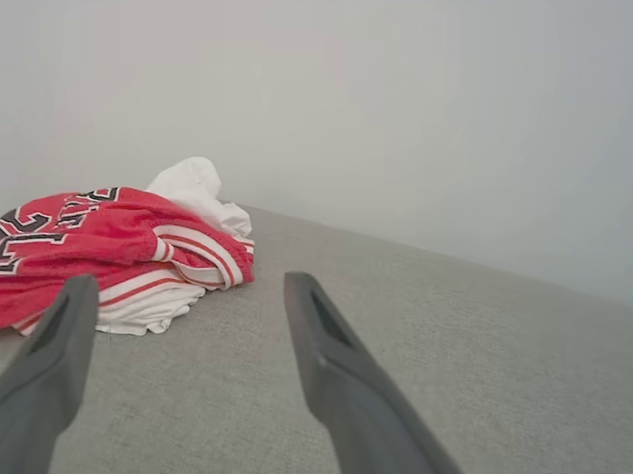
(1) How far is the garment @ [67, 253] from where the picture was taken? I need it in meters. Just the number.
Solution: 0.277
(2) Give the depth of the point at [348, 348] relative to the camera. I need it in meters. Just the number.
Solution: 0.083
(3) Estimate, in the real 3D scene, the distance from the garment @ [67, 253] to the point at [527, 207]. I need it in meters. Just the number.
Solution: 0.578
(4) Is the point at [527, 207] less than 2 m from the camera? Write 1 for yes and 0 for no.
Solution: 1
(5) Please give distance of the point at [601, 424] from the point at [354, 222]. I need it in meters. Just the number.
Solution: 0.407
(6) Distance from the point at [17, 333] to the point at [551, 223]? I need it in meters. Just the number.
Solution: 0.637
(7) Is distance camera to the point at [551, 223] smaller than 0.48 m? Write 1 for yes and 0 for no.
Solution: 0
